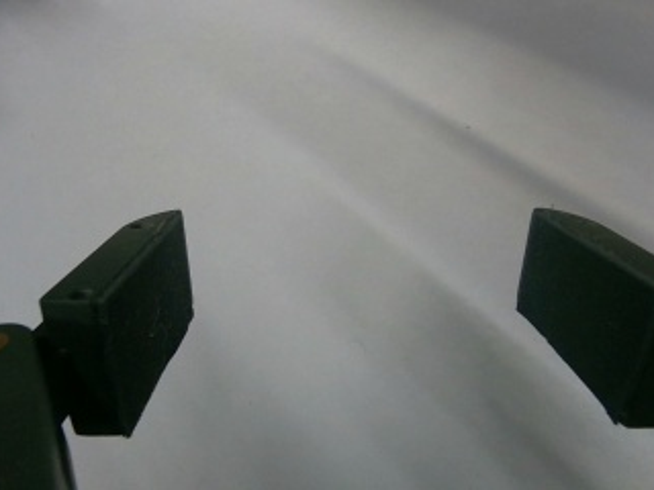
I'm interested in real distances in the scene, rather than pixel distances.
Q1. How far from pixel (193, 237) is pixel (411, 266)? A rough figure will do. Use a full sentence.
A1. The direct distance between pixel (411, 266) and pixel (193, 237) works out to 8 cm.

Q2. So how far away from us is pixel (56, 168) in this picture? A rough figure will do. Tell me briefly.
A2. The depth of pixel (56, 168) is 21 cm.

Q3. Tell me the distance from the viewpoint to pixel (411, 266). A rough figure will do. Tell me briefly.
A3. Along the camera's viewing axis, pixel (411, 266) is 14 cm out.

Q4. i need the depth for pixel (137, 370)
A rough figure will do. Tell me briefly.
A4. Looking through the camera, pixel (137, 370) is about 7 cm away.

